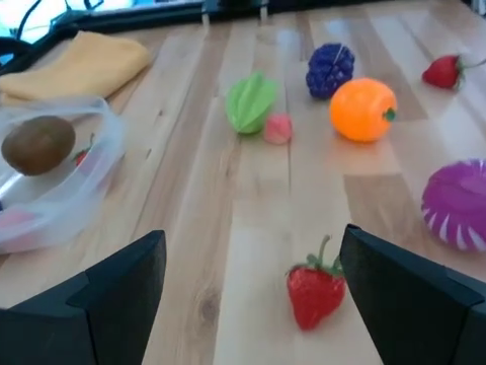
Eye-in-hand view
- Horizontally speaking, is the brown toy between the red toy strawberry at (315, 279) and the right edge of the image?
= no
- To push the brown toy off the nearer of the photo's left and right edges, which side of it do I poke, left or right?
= right
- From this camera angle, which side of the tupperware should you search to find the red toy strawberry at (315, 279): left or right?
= right
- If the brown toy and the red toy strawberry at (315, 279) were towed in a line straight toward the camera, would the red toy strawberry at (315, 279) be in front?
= yes
